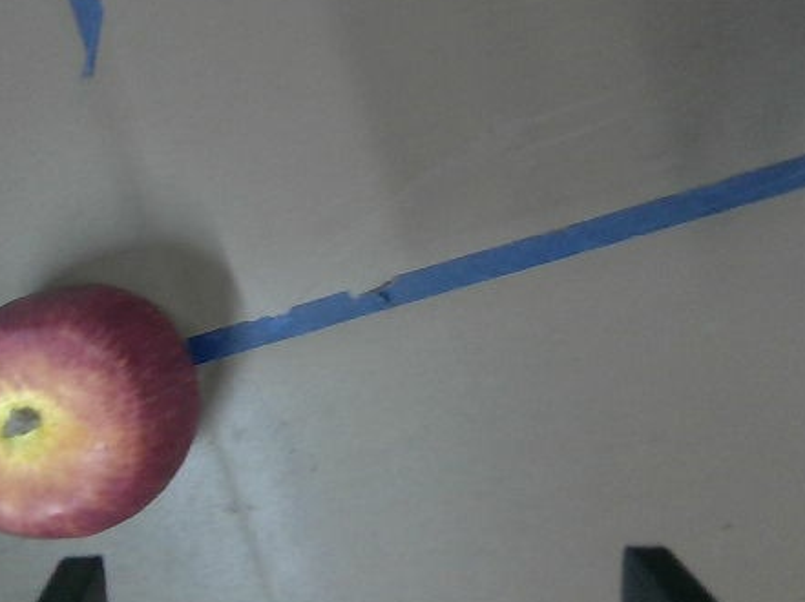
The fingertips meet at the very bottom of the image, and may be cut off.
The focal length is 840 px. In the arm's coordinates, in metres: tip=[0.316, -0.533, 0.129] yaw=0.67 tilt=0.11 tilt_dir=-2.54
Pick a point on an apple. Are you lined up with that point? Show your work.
Apple: at (62, 415)
Spot straight below the gripper: (373, 407)
Gap right in the image ≈ -0.084 m
Gap up in the image ≈ 0.013 m
Image right, in the arm's axes = (cos(yaw), sin(yaw)) = (cos(0.67), sin(0.67)) = (0.784, 0.621)
Image up, in the arm's axes = (-sin(yaw), cos(yaw)) = (-0.621, 0.784)
Move = gap right * image right + gap up * image up = -0.084 * (0.784, 0.621) + 0.013 * (-0.621, 0.784) = (-0.074, -0.042) m
Target = tip + move = (0.316, -0.533) + (-0.074, -0.042) = (0.242, -0.575) m
Distance to move = sqrt((-0.074)^2 + (-0.042)^2) = 0.085 m
Lined up (within 0.02 m)? 0.085 >= 0.02, so no
